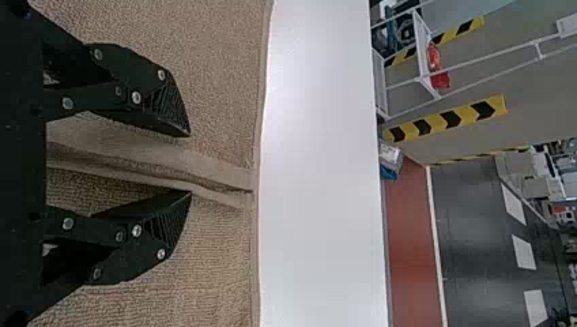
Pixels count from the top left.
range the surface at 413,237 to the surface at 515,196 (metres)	5.6
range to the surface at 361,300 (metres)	0.3
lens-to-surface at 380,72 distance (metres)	2.3
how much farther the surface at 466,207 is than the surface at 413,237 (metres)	1.2
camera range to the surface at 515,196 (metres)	6.4
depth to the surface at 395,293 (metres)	2.0
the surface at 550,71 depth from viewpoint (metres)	1.6
